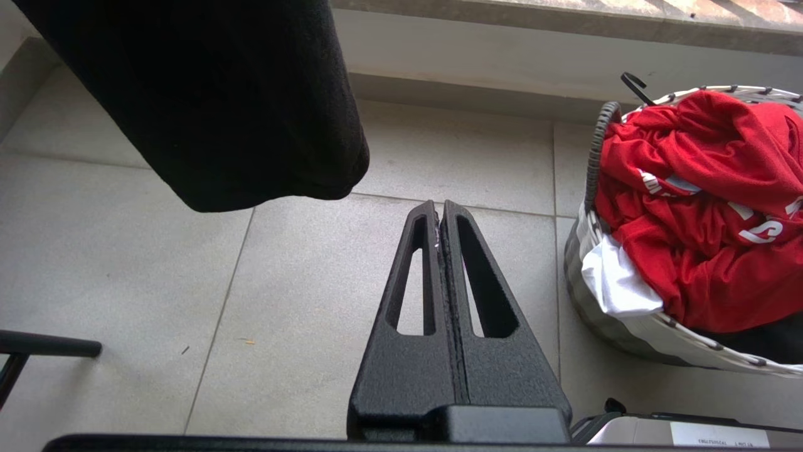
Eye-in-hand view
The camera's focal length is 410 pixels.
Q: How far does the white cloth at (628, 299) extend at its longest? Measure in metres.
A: 0.077 m
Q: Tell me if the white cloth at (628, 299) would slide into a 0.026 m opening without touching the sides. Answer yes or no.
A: no
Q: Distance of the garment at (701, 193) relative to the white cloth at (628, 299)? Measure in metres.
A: 0.117 m
